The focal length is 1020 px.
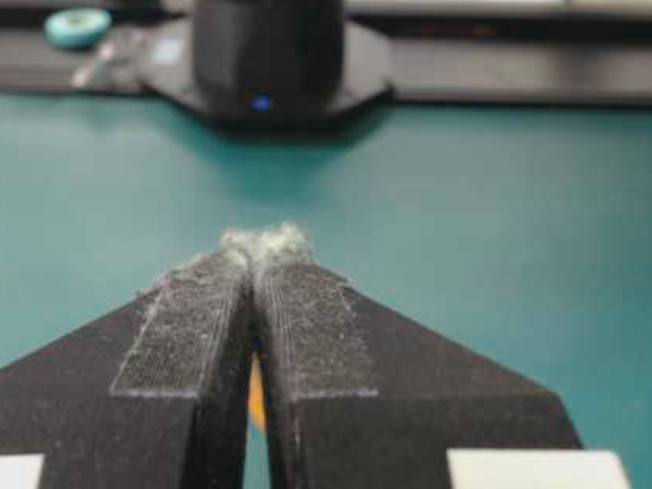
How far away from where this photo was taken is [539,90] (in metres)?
0.794

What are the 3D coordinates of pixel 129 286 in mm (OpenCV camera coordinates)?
(-114, 25, 589)

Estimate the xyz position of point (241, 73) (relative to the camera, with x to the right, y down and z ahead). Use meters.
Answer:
(-0.060, -0.121, 0.716)

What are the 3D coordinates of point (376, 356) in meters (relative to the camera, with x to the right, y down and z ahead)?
(0.005, 0.011, 0.103)

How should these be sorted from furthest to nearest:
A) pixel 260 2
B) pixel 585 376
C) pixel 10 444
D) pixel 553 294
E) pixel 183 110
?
pixel 183 110 > pixel 260 2 > pixel 553 294 > pixel 585 376 > pixel 10 444

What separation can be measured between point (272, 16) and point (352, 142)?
113 millimetres

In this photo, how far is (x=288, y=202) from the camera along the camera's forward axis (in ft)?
2.225

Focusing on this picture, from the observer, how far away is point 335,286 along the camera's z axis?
5.09 inches

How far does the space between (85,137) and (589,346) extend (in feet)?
1.234

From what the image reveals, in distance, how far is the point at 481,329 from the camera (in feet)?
1.912

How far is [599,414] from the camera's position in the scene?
1.760 ft

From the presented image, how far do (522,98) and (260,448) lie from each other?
0.395 meters

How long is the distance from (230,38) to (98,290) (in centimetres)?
21.7

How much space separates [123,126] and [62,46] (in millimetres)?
135

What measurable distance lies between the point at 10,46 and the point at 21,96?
80mm

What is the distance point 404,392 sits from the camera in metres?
0.093

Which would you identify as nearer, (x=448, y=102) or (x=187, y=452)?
(x=187, y=452)

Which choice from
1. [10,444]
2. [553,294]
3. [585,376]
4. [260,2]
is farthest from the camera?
[260,2]

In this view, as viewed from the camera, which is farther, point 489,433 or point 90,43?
point 90,43

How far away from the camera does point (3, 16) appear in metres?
0.855

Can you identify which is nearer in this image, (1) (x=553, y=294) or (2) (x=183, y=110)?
(1) (x=553, y=294)

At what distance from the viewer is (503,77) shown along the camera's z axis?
0.808 meters

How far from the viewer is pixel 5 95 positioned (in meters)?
0.770
